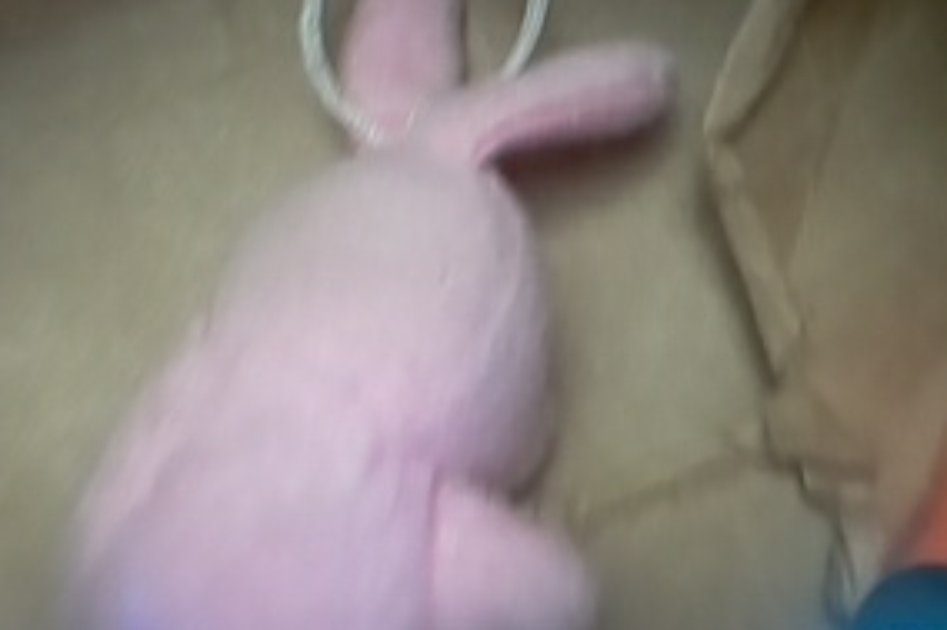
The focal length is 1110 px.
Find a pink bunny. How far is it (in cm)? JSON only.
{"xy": [301, 541], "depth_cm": 9.7}
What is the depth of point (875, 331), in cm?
12.7
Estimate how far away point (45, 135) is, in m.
0.134
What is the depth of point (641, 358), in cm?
13.0
